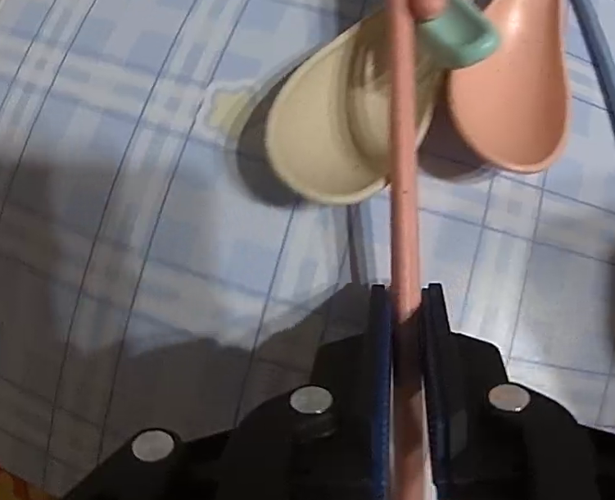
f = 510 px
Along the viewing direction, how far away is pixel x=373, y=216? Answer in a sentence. Along the camera's viewing axis, pixel x=373, y=216 is 13.6 centimeters out.
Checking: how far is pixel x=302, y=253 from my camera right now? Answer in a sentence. The z-distance from the camera to pixel x=302, y=253 is 13.5 centimeters.
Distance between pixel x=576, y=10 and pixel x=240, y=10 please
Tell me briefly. Straight-line distance, pixel x=576, y=10 to pixel x=240, y=10: 11.7 centimeters.
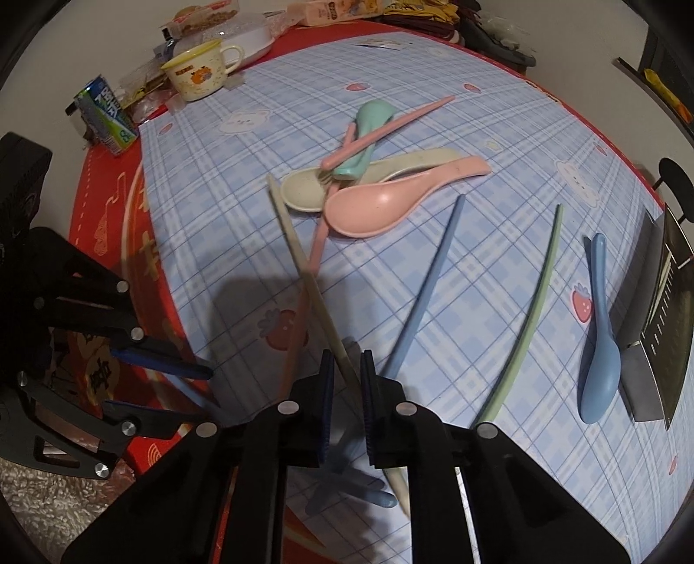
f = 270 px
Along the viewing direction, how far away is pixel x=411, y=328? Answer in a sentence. Along the camera's viewing axis, pixel x=411, y=328 is 14.3 centimeters out.
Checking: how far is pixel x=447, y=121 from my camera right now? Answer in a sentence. The z-distance from the camera to pixel x=447, y=121 is 22.0 centimeters.
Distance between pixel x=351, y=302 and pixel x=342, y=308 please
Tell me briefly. Straight-line distance, pixel x=351, y=302 to pixel x=342, y=308: 0.6 centimeters.
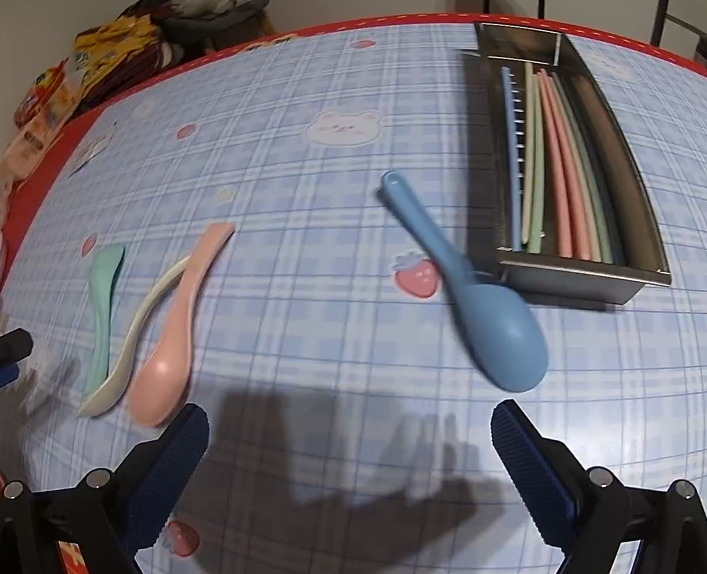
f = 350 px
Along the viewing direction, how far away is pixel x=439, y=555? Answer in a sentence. Along the camera's viewing axis, pixel x=439, y=555 is 12.7 centimeters out.
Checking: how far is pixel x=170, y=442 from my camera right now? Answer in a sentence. The z-distance from the camera to pixel x=170, y=442 is 7.8 centimeters.
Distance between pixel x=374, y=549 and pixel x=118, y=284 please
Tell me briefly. Straight-line distance, pixel x=374, y=549 to pixel x=118, y=284: 27.0 centimeters.
